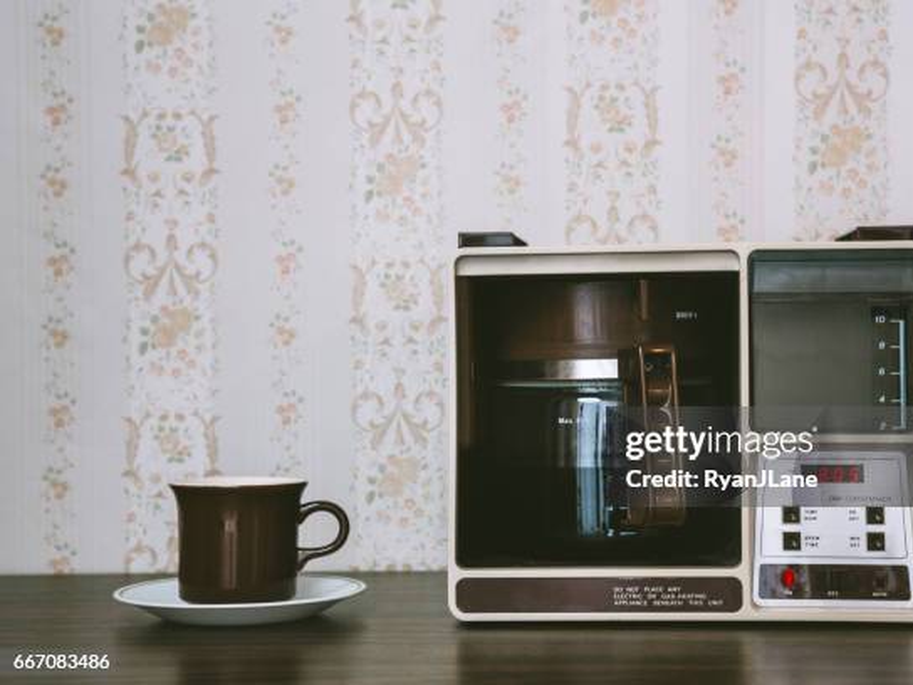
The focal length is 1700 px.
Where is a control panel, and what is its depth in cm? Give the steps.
Location: (836, 533)
Edges: (756, 601), (907, 470)
Size in the image = sqrt((907 - 756)^2 + (601 - 470)^2) = 200 px
True size: about 11.9 cm
Distance from the camera = focal length * true size / size in the image = 1700 * 11.9 / 200 = 101.2 cm
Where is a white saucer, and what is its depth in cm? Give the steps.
Location: (242, 613)
Edges: (118, 600), (366, 586)
Size in the image = sqrt((366 - 118)^2 + (600 - 586)^2) = 248 px
True size: about 15.1 cm
Distance from the camera = focal length * true size / size in the image = 1700 * 15.1 / 248 = 103.5 cm
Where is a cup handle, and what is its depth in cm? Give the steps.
Location: (331, 544)
Edges: (301, 569), (333, 502)
Size in the image = sqrt((333 - 301)^2 + (569 - 502)^2) = 74 px
True size: about 4.8 cm
Distance from the camera = focal length * true size / size in the image = 1700 * 4.8 / 74 = 110.3 cm
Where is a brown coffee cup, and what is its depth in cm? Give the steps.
Location: (245, 538)
Edges: (178, 553), (346, 517)
Size in the image = sqrt((346 - 178)^2 + (553 - 517)^2) = 172 px
True size: about 10.5 cm
Distance from the camera = focal length * true size / size in the image = 1700 * 10.5 / 172 = 103.8 cm
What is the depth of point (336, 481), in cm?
125.3
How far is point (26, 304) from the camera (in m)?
1.263
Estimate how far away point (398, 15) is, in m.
1.268
